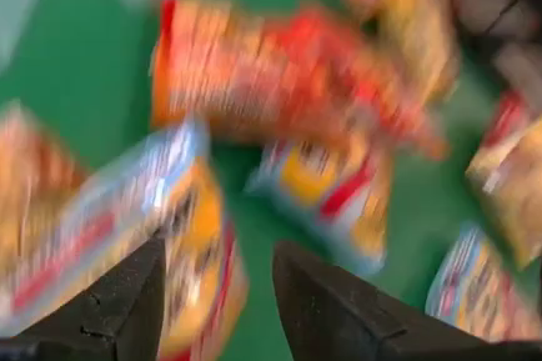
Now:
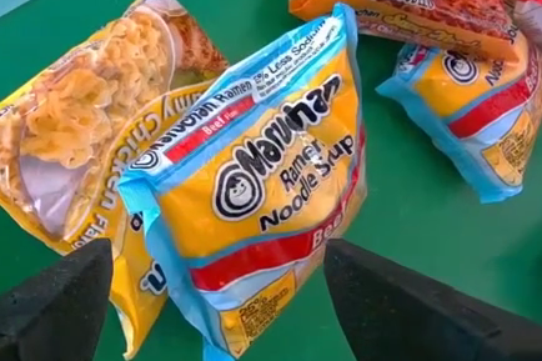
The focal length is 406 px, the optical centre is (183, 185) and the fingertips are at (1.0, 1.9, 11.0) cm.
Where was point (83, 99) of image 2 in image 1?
out of view
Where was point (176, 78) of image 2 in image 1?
[32, 209]
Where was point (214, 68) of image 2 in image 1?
[74, 185]
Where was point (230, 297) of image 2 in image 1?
out of view
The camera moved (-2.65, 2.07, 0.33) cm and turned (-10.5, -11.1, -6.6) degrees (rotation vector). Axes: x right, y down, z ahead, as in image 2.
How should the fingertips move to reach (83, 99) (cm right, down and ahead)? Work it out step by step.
Match in image 1: out of view, so can't triangulate
Depth: about 16.2 cm
Right of the camera = (x - centre x) * depth / focal length = (83 - 183) * 16.2 / 406 = -4.0 cm
Down from the camera = (y - centre y) * depth / focal length = (99 - 185) * 16.2 / 406 = -3.4 cm
Offset = (right, down, depth) - fingertips = (-4.0, -3.4, 16.2) - (1.0, 1.9, 11.0) = (-5.0, -5.3, 5.2) cm
Between the fingers? no
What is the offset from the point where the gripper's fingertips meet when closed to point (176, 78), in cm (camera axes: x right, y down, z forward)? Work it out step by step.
Match in image 1: (32, 209)
Lens distortion: small
Without the rotation = (32, 209) rotated by (10.5, 11.1, 6.6) degrees = (118, 122)
Shift in x = 118 - 176 = -58 px
Pixels from centre = 118 - 183 = -65 px
Depth = (focal length * move right - pixels from centre * move ahead) / shift = (406 * (-2.65) - (-65) * 0.33) / (-58) = (-1075.9 - (-21.45)) / (-58) = -1054.45 / (-58) = 18.2 cm
Right of the camera = (x - centre x) * depth / focal length = (176 - 183) * 18.2 / 406 = -0.3 cm
Down from the camera = (y - centre y) * depth / focal length = (78 - 185) * 18.2 / 406 = -4.8 cm
Offset = (right, down, depth) - fingertips = (-0.3, -4.8, 18.2) - (1.0, 1.9, 11.0) = (-1.3, -6.7, 7.2) cm
Between the fingers? no
